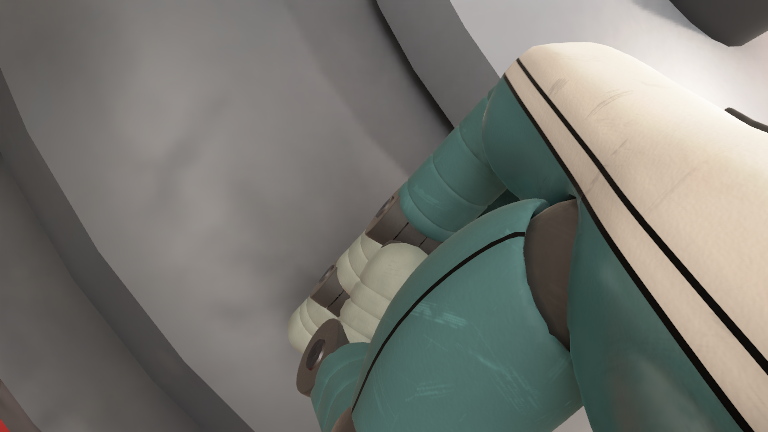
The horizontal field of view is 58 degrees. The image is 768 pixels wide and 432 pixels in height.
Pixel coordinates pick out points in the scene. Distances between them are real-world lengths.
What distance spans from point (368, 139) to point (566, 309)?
0.474ft

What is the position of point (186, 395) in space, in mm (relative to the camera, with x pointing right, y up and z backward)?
(-60, -54, -212)

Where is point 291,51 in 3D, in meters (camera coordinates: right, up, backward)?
(-0.029, 0.052, -0.219)

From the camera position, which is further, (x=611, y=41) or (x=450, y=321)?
(x=611, y=41)

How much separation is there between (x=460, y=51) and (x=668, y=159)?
149 mm

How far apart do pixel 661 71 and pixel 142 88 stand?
166 mm

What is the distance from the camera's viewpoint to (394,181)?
224 mm

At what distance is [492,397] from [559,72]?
0.055m

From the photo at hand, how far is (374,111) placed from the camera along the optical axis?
22.8 centimetres

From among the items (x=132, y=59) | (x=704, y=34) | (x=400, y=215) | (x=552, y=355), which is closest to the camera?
(x=552, y=355)

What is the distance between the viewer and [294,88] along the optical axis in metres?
0.216

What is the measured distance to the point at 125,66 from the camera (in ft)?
0.648

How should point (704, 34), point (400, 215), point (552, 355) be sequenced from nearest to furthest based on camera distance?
point (552, 355), point (400, 215), point (704, 34)

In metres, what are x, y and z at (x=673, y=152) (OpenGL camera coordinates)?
(0.033, 0.007, -0.079)

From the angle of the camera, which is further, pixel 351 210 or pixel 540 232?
pixel 351 210

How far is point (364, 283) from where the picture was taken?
0.145m

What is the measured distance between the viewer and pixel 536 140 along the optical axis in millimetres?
108

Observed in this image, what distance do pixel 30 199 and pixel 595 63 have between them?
174 mm

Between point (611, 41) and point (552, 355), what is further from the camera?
point (611, 41)

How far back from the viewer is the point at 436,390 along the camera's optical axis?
0.309 ft

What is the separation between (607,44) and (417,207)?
4.43 inches

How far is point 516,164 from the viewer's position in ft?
0.375

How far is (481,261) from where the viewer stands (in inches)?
3.61
